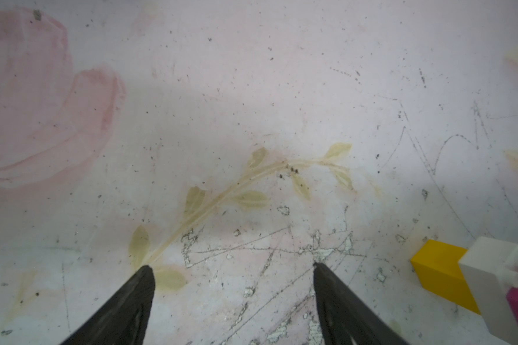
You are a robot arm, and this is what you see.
I need to line up with the yellow brick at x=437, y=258. How far sideways (m)? 0.179 right
How much further along its pointing direction must the tool tip go to reach the level of the yellow brick (m)? 0.057
